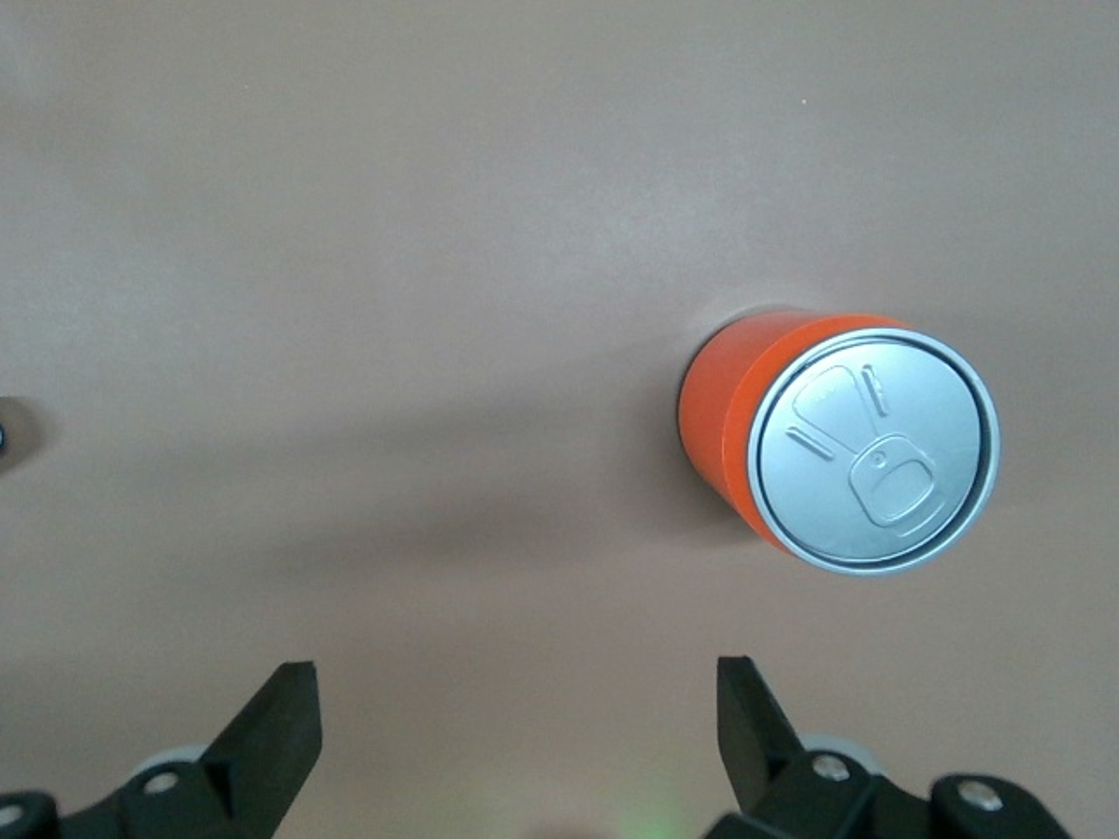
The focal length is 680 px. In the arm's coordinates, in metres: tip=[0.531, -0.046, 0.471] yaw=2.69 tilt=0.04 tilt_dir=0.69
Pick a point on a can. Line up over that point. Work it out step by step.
Can: at (845, 429)
Where the gripper would land: (556, 407)
Error right in the image ≈ 0.189 m
Error up in the image ≈ 0.011 m (as if seen from straight overhead; perspective puts the point's pixel below the landing spot)
Image right, in the arm's axes = (cos(yaw), sin(yaw)) = (cos(2.69), sin(2.69)) = (-0.900, 0.436)
Image up, in the arm's axes = (-sin(yaw), cos(yaw)) = (-0.436, -0.900)
Move = error right × image right + error up × image up = 0.189 × (-0.900, 0.436) + 0.011 × (-0.436, -0.900) = (-0.175, 0.073) m
Goal = tip + move = (0.531, -0.046) + (-0.175, 0.073) = (0.356, 0.027) m
Distance to move = √((-0.175)² + 0.073²) = 0.190 m
Already lined up (within 0.02 m)? 0.190 ≥ 0.02, so no
